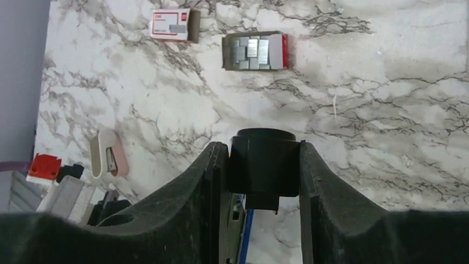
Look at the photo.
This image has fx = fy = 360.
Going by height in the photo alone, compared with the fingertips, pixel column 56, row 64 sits higher.
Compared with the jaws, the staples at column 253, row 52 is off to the left.
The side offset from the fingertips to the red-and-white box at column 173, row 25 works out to 11.7 cm left.
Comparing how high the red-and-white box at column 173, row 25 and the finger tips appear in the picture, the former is higher.
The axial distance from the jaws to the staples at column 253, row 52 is 19.9 cm.
